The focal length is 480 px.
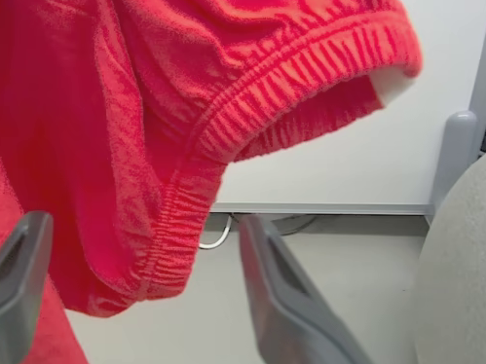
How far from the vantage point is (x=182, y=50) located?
0.383 feet

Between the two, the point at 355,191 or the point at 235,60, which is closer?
the point at 235,60

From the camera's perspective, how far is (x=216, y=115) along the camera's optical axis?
0.117m

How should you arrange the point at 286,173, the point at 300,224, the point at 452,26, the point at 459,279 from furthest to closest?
1. the point at 300,224
2. the point at 286,173
3. the point at 452,26
4. the point at 459,279

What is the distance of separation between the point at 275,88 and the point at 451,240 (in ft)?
1.297

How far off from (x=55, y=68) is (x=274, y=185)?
69.2 cm

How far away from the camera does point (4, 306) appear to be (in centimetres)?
7.3

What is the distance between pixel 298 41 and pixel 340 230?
80.5 cm

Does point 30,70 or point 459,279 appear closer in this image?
point 30,70

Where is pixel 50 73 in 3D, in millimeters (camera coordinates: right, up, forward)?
(-54, 31, 127)

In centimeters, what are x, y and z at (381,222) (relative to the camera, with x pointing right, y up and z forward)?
(24.1, -7.3, 90.9)

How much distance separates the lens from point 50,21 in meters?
0.120

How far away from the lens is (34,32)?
0.122 meters

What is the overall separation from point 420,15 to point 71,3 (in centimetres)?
61.9

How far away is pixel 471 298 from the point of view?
0.397 metres

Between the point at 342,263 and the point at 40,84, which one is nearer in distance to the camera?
the point at 40,84

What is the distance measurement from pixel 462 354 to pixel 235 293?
40.8 cm

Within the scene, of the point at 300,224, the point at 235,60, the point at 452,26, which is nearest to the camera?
the point at 235,60

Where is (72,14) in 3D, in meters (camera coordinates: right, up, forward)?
(-0.044, 0.044, 0.119)

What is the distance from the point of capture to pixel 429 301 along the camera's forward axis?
1.622 ft

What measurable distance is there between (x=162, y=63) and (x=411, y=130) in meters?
0.682

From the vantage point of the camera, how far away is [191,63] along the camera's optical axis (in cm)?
11.7

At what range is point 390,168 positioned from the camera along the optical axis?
785mm
